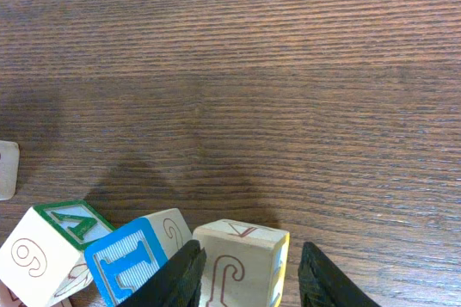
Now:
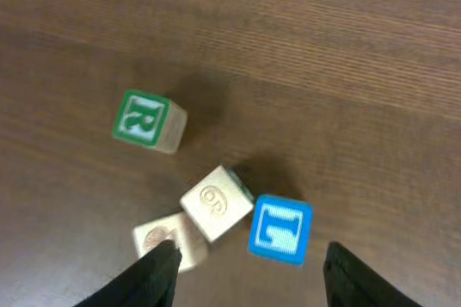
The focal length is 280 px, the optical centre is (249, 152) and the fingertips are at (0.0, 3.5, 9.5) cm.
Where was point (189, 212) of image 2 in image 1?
[2, 281]
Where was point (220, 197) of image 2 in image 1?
[36, 251]
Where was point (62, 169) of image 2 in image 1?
out of view
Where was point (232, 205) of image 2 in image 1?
[53, 259]
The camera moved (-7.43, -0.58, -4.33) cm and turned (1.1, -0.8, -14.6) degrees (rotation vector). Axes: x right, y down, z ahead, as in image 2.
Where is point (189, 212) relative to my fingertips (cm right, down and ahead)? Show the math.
In image 1: (2, 281)
Lens distortion: small
Corrected for the turn = (2, 281) rotated by (-1.1, 0.8, 14.6) degrees = (-18, 220)
Shift in x = -18 - 189 = -207 px
Pixels from centre = -18 - 249 = -267 px
Depth = (focal length * move right - pixels from centre * move ahead) / shift = (280 * (-7.43) - (-267) * (-4.33)) / (-207) = (-2080.4 - 1156.11) / (-207) = -3236.51 / (-207) = 15.6 cm
Right of the camera = (x - centre x) * depth / focal length = (189 - 249) * 15.6 / 280 = -3.3 cm
Down from the camera = (y - centre y) * depth / focal length = (212 - 152) * 15.6 / 280 = 3.3 cm
Offset = (right, down, depth) - fingertips = (-3.3, 3.3, 15.6) - (0.0, 3.5, 9.5) = (-3.3, -0.2, 6.1) cm
Would closing now pinch that exact spot? no
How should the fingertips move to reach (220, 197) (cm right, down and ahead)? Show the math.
In image 1: (36, 251)
Lens distortion: small
Corrected for the turn = (36, 251) rotated by (-1.1, 0.8, 14.6) degrees = (22, 200)
Shift in x = 22 - 220 = -198 px
Pixels from centre = 22 - 249 = -227 px
Depth = (focal length * move right - pixels from centre * move ahead) / shift = (280 * (-7.43) - (-227) * (-4.33)) / (-198) = (-2080.4 - 982.91) / (-198) = -3063.31 / (-198) = 15.5 cm
Right of the camera = (x - centre x) * depth / focal length = (220 - 249) * 15.5 / 280 = -1.6 cm
Down from the camera = (y - centre y) * depth / focal length = (197 - 152) * 15.5 / 280 = 2.5 cm
Offset = (right, down, depth) - fingertips = (-1.6, 2.5, 15.5) - (0.0, 3.5, 9.5) = (-1.6, -1.0, 6.0) cm
Would closing now pinch that exact spot? no
